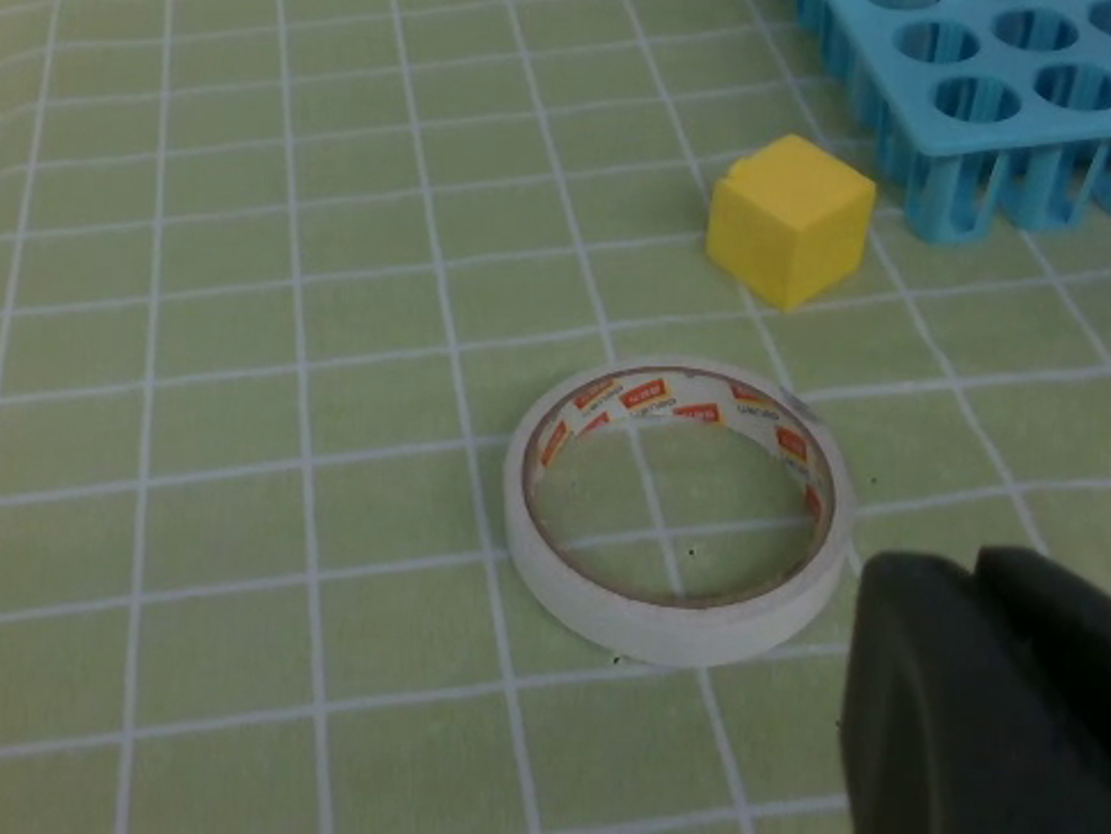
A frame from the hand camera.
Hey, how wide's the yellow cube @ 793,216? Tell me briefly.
I'd put it at 5.8 cm.
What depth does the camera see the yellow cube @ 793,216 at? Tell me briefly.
The yellow cube @ 793,216 sits about 44.6 cm away.
